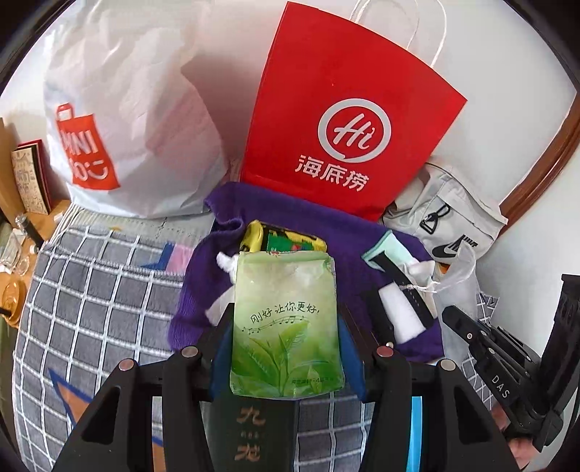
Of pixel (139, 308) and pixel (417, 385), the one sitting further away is pixel (139, 308).
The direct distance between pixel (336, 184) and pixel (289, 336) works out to twenty-four centimetres.
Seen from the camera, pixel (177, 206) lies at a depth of twenty-four centimetres.
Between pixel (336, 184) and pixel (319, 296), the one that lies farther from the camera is pixel (336, 184).
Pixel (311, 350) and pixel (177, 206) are twenty-two centimetres apart.
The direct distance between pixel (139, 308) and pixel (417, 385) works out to twenty-five centimetres.
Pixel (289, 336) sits ten centimetres from the camera.
